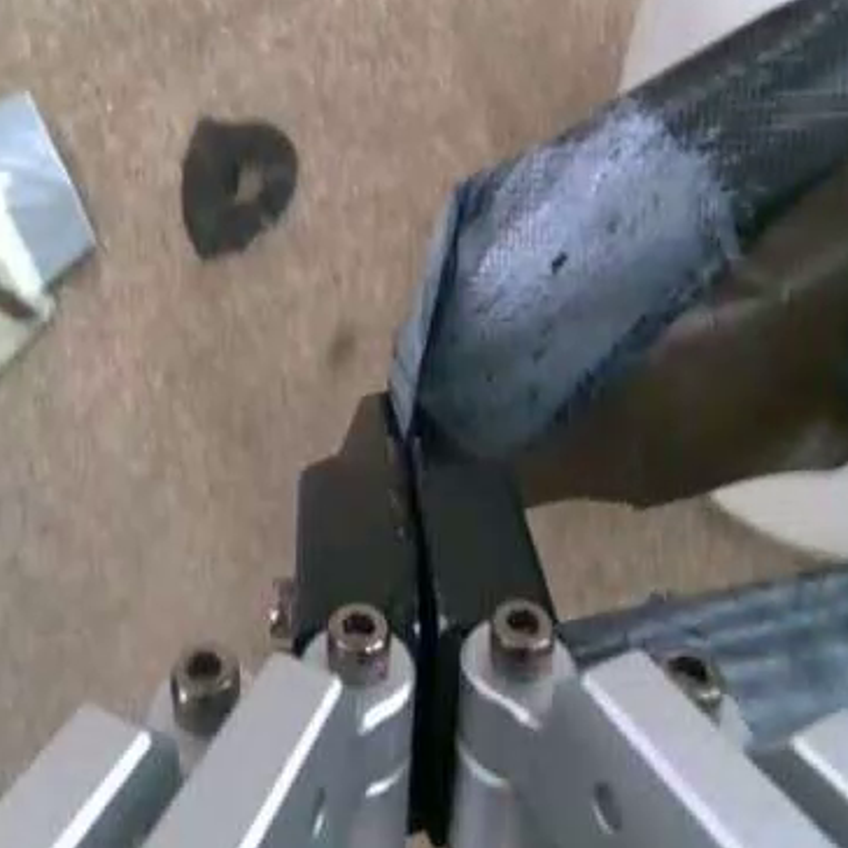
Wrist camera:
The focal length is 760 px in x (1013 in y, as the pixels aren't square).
How wide does the hand have to open to take the small black scrap located at [238, 164]? 2.3 inches
Estimate how far from the lens the small black scrap located at [238, 164] is. 15.5 inches
